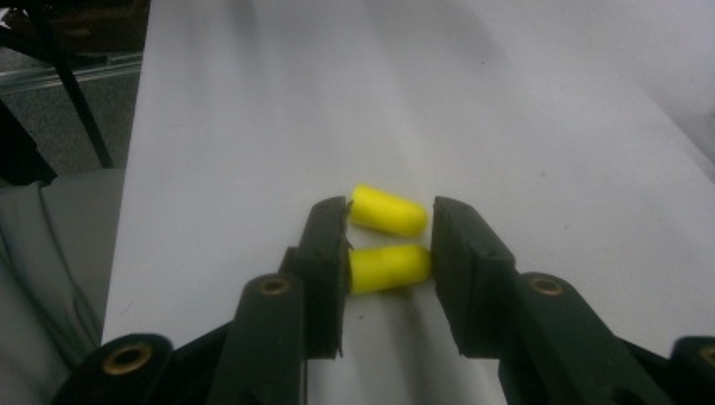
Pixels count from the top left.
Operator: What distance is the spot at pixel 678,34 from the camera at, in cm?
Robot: 17.0 cm
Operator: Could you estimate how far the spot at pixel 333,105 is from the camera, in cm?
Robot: 14.7 cm
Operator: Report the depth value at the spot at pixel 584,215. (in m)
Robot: 0.121 m
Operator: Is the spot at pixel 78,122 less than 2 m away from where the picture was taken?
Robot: yep
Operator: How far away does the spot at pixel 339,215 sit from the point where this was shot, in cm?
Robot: 8.8 cm
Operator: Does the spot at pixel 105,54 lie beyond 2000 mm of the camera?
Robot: nope
